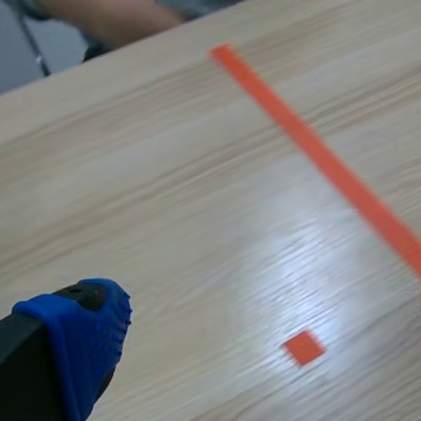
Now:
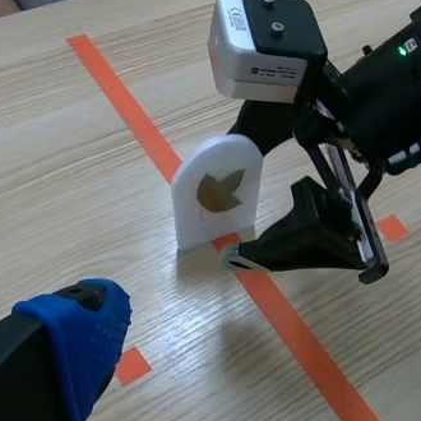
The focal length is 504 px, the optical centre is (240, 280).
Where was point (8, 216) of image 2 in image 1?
[173, 211]
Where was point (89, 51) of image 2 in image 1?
[232, 59]
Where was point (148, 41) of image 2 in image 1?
[286, 45]
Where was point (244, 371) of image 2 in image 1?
out of view
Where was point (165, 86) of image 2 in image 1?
[307, 84]
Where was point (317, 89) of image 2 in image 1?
moved
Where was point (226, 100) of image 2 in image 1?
[370, 92]
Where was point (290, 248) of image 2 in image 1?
moved
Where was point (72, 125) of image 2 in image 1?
[223, 127]
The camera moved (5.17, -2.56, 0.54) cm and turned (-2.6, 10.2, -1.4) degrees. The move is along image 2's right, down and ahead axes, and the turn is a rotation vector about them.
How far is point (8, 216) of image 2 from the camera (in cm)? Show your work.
Same point in image 1: (173, 211)
Lens distortion: small
Without the rotation = (173, 211) rotated by (2.6, -10.2, 1.4) degrees = (80, 181)
Disparity in x = 80 − 8 = 72 px
Pixels from centre = 80 − 240 = -160 px
Depth = (focal length × move right − pixels from centre × move ahead) / disparity = (504 × 5.17 − (-160) × 0.54) / 72 = (2605.68 − (-86.4)) / 72 = 2692.08 / 72 = 37.4 cm
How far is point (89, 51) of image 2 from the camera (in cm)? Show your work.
Same point in image 1: (232, 59)
Lens distortion: small
Without the rotation = (232, 59) rotated by (2.6, -10.2, 1.4) degrees = (146, 26)
Disparity in x = 146 − 89 = 57 px
Pixels from centre = 146 − 240 = -94 px
Depth = (focal length × move right − pixels from centre × move ahead) / disparity = (504 × 5.17 − (-94) × 0.54) / 57 = (2605.68 − (-50.76)) / 57 = 2656.44 / 57 = 46.6 cm
